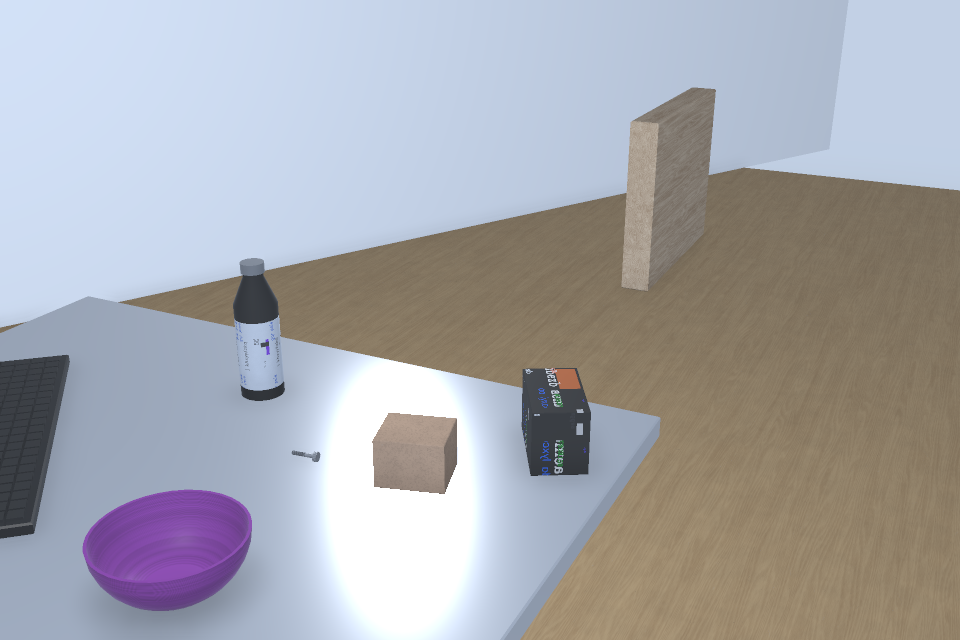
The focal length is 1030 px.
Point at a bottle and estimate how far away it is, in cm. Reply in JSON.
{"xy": [258, 334], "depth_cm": 128.6}
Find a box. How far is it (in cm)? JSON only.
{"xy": [415, 453], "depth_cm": 109.9}
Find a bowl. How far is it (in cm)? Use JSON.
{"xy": [169, 548], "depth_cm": 99.9}
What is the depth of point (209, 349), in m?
1.472
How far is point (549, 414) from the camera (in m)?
1.119
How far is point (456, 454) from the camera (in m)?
1.163
